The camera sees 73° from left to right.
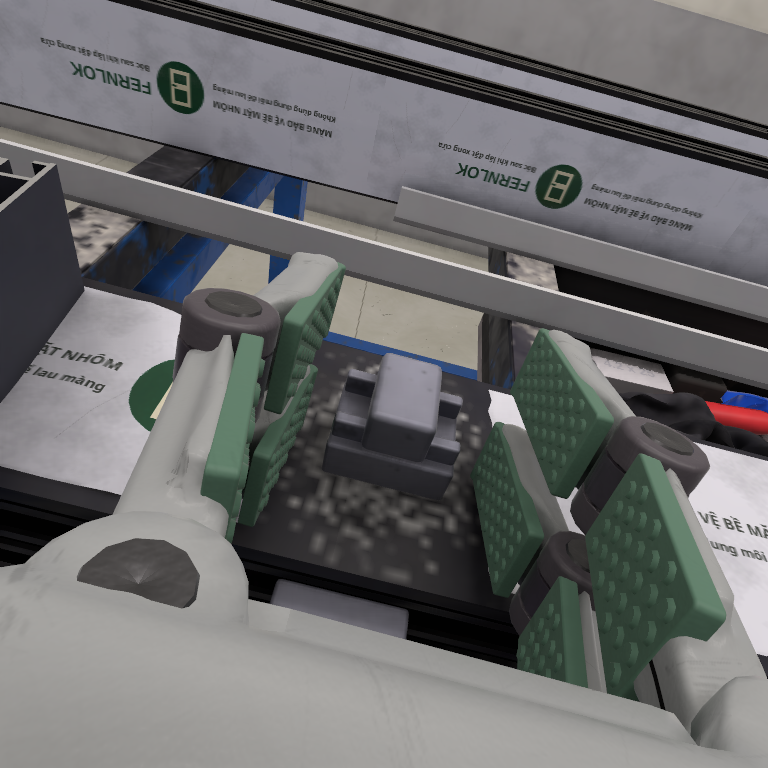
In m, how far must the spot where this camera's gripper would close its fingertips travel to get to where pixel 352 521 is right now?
0.036

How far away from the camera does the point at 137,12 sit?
0.344 metres

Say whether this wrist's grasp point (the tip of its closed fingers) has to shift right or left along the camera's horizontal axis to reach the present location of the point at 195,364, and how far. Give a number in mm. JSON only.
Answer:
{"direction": "left", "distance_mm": 35}

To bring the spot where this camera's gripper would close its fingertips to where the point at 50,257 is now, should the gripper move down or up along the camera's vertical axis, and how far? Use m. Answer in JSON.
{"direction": "up", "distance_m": 0.044}

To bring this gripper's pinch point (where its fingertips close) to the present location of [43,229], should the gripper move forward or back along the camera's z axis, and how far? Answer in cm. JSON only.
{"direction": "forward", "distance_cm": 2.0}

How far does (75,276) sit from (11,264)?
0.122 feet

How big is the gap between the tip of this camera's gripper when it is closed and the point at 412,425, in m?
0.005

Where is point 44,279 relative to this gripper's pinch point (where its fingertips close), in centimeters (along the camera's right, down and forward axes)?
(-10.9, -3.7, 2.4)

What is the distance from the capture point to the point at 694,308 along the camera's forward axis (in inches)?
16.21

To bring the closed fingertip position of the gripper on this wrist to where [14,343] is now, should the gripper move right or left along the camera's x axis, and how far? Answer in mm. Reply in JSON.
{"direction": "left", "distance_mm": 110}

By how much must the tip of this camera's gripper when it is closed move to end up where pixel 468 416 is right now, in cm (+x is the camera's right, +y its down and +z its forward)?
(2.2, 0.5, 4.8)

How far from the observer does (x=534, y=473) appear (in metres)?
0.127

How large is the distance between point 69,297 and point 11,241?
0.123 feet

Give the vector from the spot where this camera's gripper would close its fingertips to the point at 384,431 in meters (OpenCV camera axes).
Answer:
(-0.007, 0.006, 0.003)

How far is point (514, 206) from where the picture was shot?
0.407 meters

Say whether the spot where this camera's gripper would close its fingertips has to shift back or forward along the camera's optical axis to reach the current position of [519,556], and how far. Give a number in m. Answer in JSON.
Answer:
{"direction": "back", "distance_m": 0.019}

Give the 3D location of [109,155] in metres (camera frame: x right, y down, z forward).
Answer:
(-1.076, -0.895, 2.011)

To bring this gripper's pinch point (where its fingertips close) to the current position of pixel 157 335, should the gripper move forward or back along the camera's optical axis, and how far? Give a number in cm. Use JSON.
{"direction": "forward", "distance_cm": 4.0}

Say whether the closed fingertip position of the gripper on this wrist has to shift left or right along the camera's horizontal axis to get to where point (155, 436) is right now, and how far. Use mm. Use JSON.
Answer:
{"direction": "left", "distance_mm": 34}

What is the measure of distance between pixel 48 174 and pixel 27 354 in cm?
5.2
